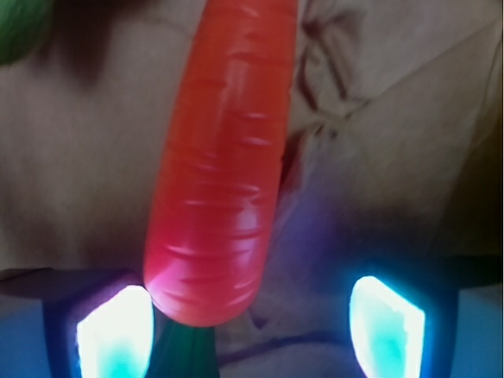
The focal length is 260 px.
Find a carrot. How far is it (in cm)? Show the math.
Location: (214, 201)
Endpoints: (164, 150), (280, 169)
Size in pixels = √((280 − 164)² + (169 − 150)²) = 118 px
Actual size ≈ 2.8 cm
Distance = focal length × actual size ÷ size in pixels = 260 × 2.8 ÷ 118 = 6.2 cm
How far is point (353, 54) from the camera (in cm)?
6.1
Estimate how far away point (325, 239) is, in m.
0.078
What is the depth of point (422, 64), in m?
0.062
